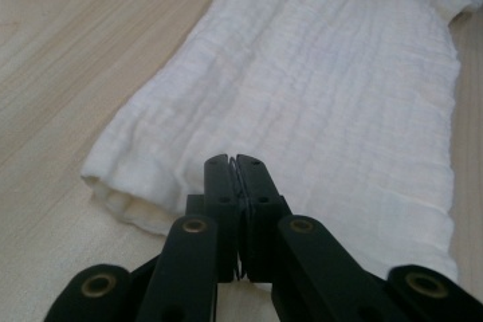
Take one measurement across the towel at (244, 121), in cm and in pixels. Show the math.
True span ≈ 16.5 cm
Opposite edges: (120, 110), (449, 140)
Span in pixels = √((449 − 120)² + (140 − 110)²) = 330 px
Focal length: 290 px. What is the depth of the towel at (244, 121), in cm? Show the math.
Depth = focal length × true span / span in pixels = 290 × 16.5 / 330 = 14.5 cm
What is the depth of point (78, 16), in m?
0.146
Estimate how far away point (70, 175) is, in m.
0.111
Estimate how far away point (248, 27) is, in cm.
15.7
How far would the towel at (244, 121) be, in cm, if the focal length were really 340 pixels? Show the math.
Depth = focal length × true span / span in pixels = 340 × 16.5 / 330 = 17.0 cm
